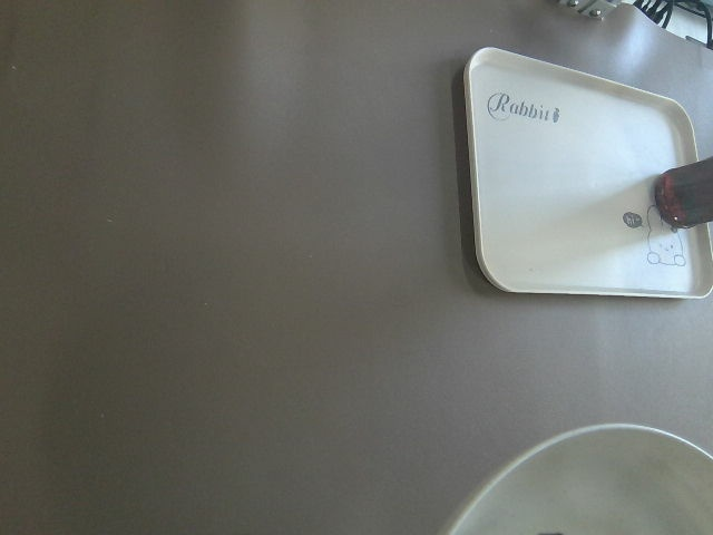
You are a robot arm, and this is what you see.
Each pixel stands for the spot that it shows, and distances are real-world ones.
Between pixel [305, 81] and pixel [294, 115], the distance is 0.030 metres.
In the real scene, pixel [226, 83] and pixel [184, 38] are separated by 0.040 metres, point to point.
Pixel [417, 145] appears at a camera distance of 0.427 metres.
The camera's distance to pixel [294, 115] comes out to 0.384 metres.
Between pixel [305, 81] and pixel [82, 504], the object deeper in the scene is pixel [305, 81].
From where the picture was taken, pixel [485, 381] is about 0.415 metres away.
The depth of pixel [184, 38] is 0.358 metres.
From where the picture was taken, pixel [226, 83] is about 0.366 metres away.
